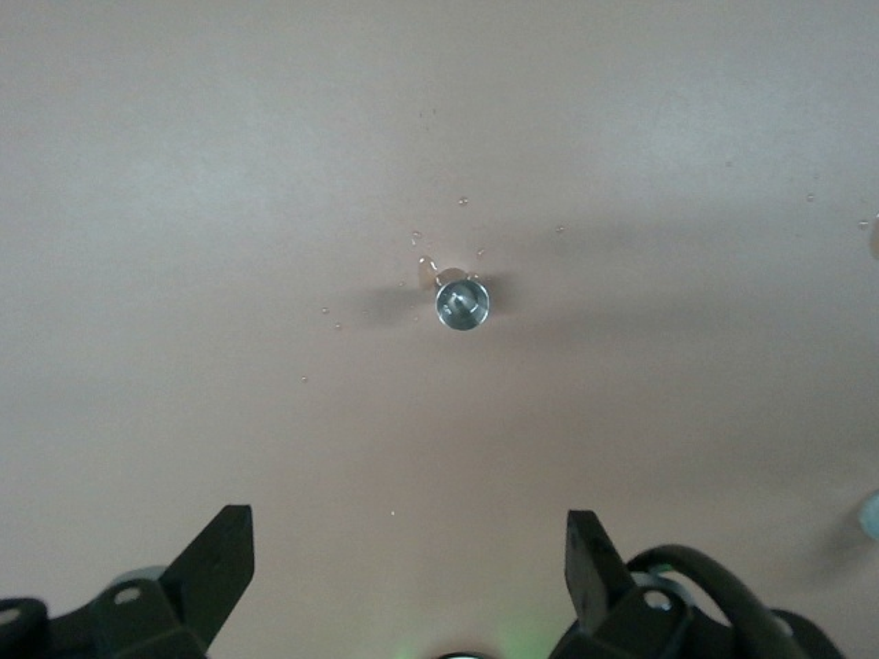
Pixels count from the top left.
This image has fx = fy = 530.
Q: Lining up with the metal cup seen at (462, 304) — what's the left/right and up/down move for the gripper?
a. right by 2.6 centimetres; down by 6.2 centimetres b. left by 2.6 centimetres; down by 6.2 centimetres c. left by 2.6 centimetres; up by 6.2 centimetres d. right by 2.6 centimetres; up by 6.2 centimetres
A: d. right by 2.6 centimetres; up by 6.2 centimetres
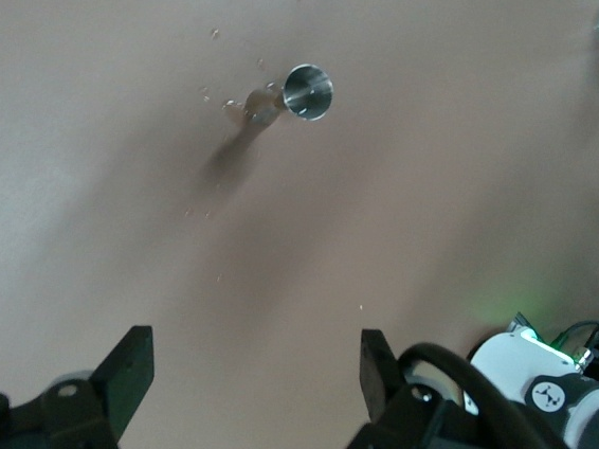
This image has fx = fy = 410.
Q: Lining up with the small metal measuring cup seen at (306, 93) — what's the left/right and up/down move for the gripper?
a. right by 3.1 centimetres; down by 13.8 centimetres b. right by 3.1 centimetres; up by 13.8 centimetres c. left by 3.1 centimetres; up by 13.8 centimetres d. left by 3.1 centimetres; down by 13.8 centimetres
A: b. right by 3.1 centimetres; up by 13.8 centimetres
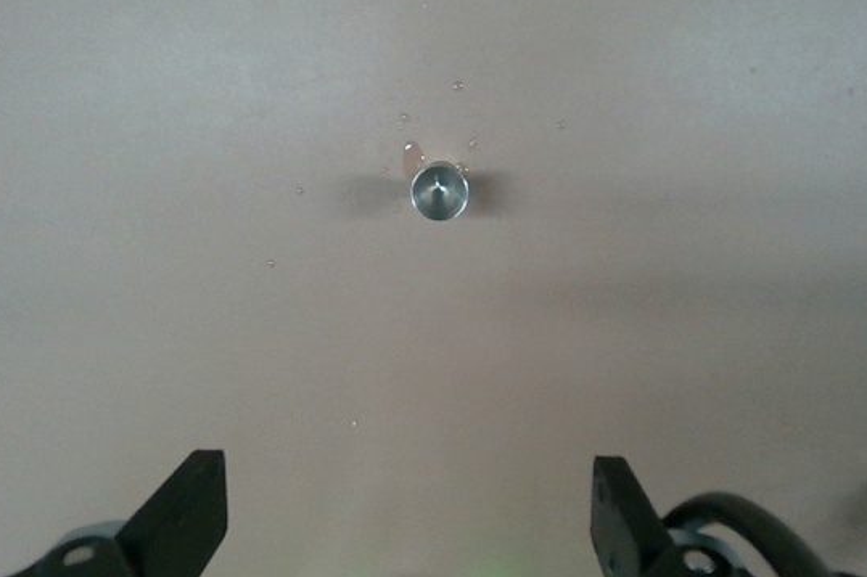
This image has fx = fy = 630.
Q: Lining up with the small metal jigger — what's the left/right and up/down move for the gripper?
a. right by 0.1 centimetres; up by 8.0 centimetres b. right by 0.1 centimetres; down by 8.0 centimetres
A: a. right by 0.1 centimetres; up by 8.0 centimetres
